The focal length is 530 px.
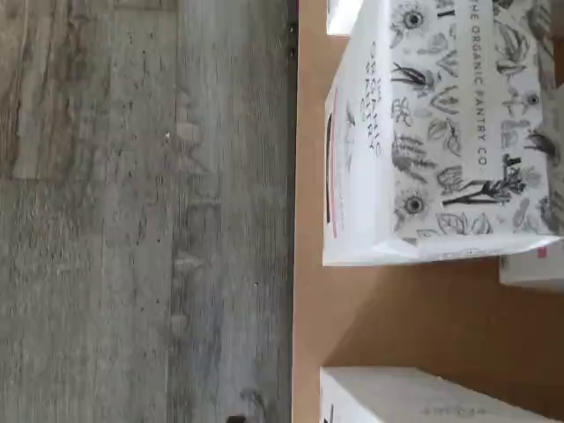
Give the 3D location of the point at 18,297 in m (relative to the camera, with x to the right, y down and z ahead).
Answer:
(-0.214, 0.060, 0.421)

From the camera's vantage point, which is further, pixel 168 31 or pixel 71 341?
pixel 168 31

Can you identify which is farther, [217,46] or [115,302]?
[217,46]

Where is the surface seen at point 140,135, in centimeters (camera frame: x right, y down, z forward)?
(-12.4, -7.2, 44.4)

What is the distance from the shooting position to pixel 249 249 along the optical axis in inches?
17.22

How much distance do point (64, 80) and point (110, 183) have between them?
9.6 centimetres

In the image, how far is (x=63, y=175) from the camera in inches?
17.17

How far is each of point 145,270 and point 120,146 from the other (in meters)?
0.105

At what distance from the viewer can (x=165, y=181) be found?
0.440 m

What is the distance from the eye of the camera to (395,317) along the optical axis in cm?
32.1

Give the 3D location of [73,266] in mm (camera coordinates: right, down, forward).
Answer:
(-173, 36, 427)

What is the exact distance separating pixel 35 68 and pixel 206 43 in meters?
0.143

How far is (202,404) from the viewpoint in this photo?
0.419 m

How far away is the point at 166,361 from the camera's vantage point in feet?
1.383

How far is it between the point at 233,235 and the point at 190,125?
100 millimetres

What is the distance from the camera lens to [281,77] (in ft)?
1.503

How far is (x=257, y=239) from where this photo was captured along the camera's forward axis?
0.439m

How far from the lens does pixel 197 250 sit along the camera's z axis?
0.435 meters

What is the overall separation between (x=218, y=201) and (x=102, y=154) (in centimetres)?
10.3

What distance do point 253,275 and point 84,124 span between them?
0.616 feet
